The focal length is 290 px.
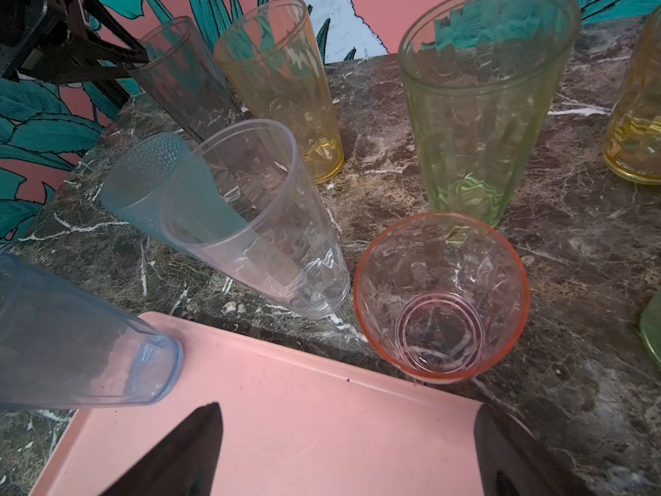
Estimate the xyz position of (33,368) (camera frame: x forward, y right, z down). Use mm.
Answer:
(177, -173, 66)

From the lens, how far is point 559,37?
139mm

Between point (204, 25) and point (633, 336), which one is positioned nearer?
point (633, 336)

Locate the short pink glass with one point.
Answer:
(440, 298)

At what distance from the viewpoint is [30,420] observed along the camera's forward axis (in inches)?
12.45

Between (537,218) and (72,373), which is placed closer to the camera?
(72,373)

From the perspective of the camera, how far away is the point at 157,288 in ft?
1.138

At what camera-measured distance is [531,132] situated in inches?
6.03

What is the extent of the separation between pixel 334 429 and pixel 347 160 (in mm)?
257

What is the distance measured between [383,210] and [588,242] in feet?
0.545

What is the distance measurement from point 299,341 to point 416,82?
200 mm

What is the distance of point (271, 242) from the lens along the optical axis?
15.1 centimetres

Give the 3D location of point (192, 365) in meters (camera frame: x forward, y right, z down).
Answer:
(0.275, -0.129, 0.103)

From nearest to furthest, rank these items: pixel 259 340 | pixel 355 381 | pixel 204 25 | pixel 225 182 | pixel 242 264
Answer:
pixel 242 264, pixel 225 182, pixel 355 381, pixel 259 340, pixel 204 25

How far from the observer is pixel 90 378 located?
0.206 metres

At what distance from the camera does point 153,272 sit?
0.363m

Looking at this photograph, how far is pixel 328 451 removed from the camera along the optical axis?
201mm

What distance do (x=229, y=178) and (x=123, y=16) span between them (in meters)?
0.549

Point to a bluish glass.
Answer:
(49, 339)
